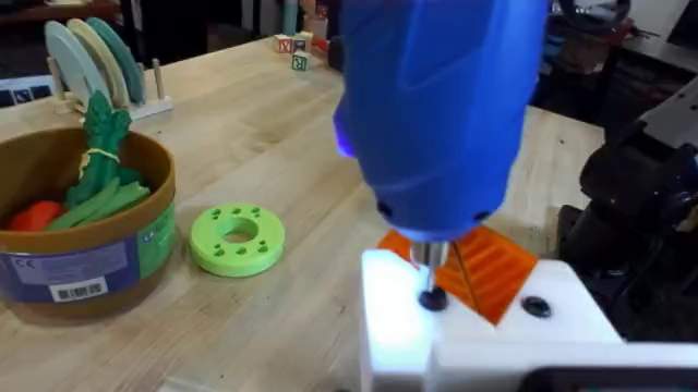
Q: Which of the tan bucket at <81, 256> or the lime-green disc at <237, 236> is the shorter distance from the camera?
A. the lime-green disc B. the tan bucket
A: B. the tan bucket
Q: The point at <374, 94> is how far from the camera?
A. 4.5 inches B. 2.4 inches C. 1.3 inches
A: A. 4.5 inches
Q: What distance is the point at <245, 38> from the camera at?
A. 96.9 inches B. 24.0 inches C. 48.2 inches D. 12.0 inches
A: A. 96.9 inches
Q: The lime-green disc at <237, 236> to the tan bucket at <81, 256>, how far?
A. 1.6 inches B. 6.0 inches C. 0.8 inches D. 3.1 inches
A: B. 6.0 inches
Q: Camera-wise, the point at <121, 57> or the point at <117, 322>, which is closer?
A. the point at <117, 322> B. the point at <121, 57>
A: A. the point at <117, 322>
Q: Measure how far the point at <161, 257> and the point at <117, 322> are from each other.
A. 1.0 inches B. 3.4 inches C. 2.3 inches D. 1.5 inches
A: C. 2.3 inches
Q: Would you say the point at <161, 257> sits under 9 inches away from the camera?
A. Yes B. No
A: B. No
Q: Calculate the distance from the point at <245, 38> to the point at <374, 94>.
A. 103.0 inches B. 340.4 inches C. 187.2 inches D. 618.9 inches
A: A. 103.0 inches
